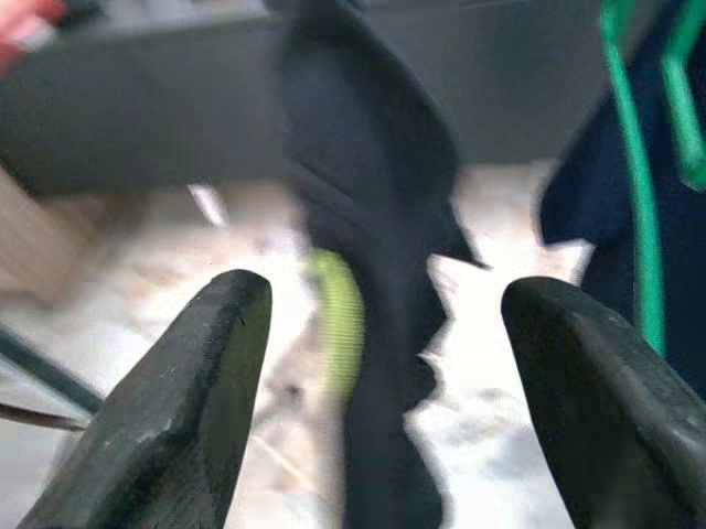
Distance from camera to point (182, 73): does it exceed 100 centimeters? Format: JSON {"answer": false}
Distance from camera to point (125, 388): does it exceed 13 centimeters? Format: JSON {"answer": false}
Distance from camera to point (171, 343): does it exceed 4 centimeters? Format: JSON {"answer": true}
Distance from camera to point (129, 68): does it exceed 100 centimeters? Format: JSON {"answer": false}
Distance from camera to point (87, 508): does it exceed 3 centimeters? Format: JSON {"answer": true}
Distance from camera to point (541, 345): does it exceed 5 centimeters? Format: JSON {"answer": true}
